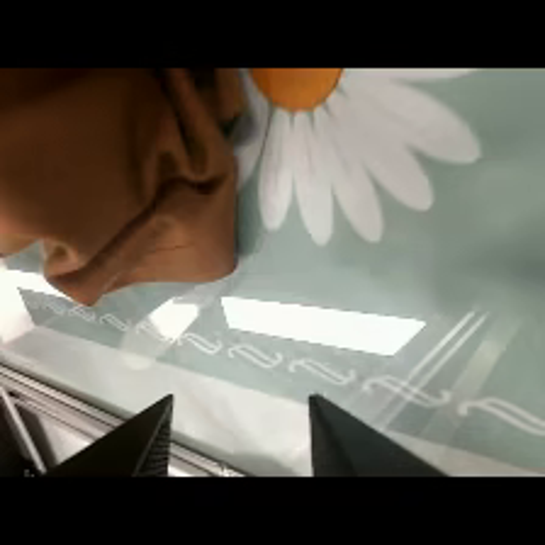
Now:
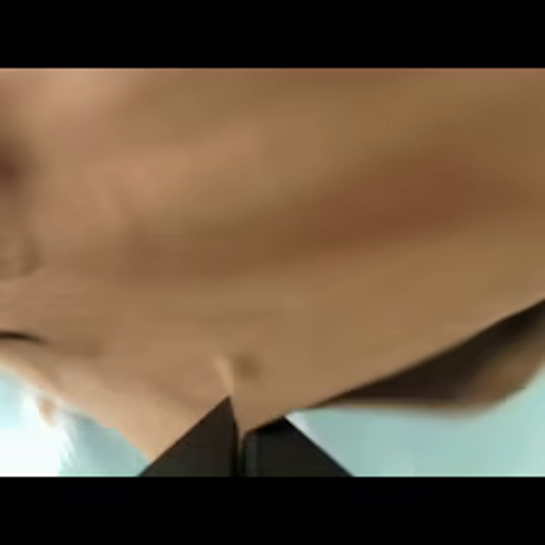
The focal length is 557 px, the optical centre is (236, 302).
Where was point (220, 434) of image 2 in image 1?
on the gripper
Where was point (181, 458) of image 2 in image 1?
on the gripper
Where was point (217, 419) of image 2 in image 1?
on the gripper
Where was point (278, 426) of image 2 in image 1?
on the gripper
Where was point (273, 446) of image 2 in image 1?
on the gripper
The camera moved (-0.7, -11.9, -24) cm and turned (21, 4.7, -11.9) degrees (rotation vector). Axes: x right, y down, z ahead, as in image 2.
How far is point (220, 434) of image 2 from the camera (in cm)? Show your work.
Same point in image 1: it moves with the camera, so can't triangulate
Depth by eye: about 15.8 cm
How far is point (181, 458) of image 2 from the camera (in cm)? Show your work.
Same point in image 1: it moves with the camera, so can't triangulate
Depth by eye: about 13.9 cm
